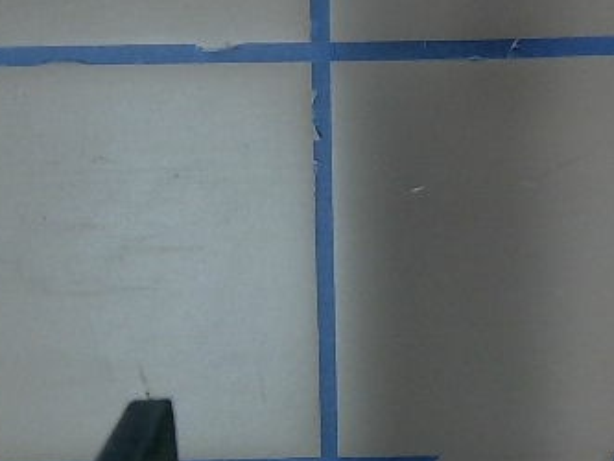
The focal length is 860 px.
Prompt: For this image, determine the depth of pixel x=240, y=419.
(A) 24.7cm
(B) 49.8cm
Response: B

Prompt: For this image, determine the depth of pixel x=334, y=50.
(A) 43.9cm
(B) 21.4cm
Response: A

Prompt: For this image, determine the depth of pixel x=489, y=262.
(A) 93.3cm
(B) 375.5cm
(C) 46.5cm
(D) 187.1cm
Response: C

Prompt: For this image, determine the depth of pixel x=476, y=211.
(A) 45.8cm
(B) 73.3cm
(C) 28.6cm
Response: A

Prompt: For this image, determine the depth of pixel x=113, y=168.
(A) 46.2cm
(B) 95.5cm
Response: A

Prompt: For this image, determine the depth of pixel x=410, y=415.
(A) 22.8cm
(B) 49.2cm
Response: B

